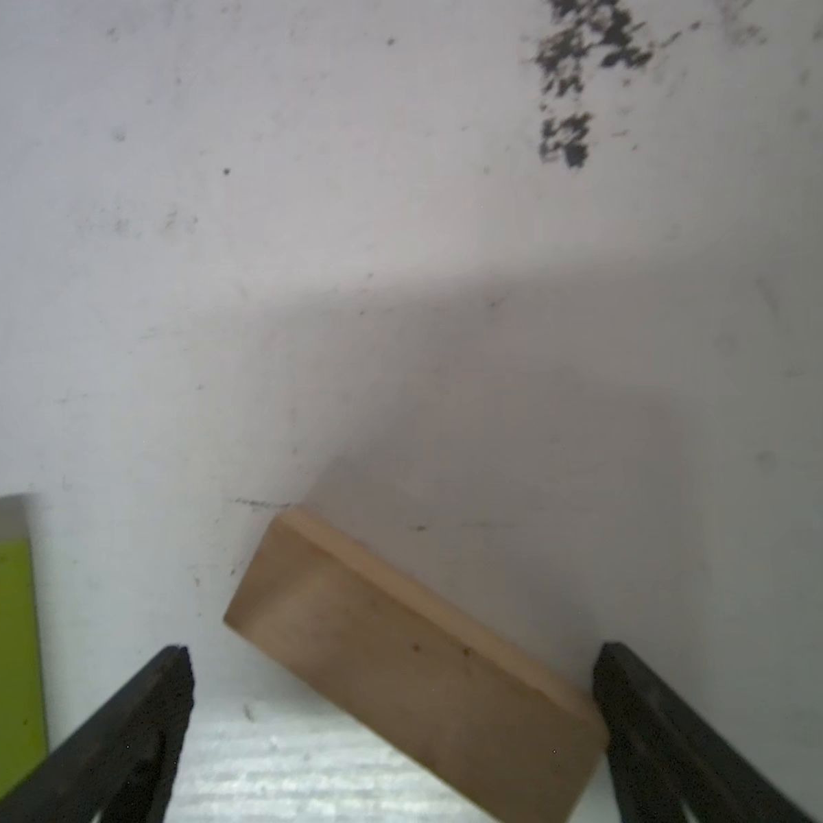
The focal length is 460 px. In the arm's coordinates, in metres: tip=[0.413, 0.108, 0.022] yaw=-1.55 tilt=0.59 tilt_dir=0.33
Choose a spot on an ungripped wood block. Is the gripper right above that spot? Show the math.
Ungripped wood block: pixel (415, 671)
Where the gripper would land: (394, 670)
Offset right in the picture ≈ 0.005 m
Offset up in the picture ≈ 0.002 m
Picture right, in the arm's axes = (cos(yaw), sin(yaw)) = (cos(-1.55), sin(-1.55)) = (0.021, -1.000)
Picture up, in the arm's axes = (-sin(yaw), cos(yaw)) = (1.000, 0.021)
Move = offset right × picture right + offset up × picture up = 0.005 × (0.021, -1.000) + 0.002 × (1.000, 0.021) = (0.002, -0.005) m
Goal = tip + move = (0.413, 0.108) + (0.002, -0.005) = (0.415, 0.103) m
Length of the move = √(0.002² + (-0.005)²) = 0.005 m
Lined up (within 0.02 m)? 0.005 < 0.02, so yes
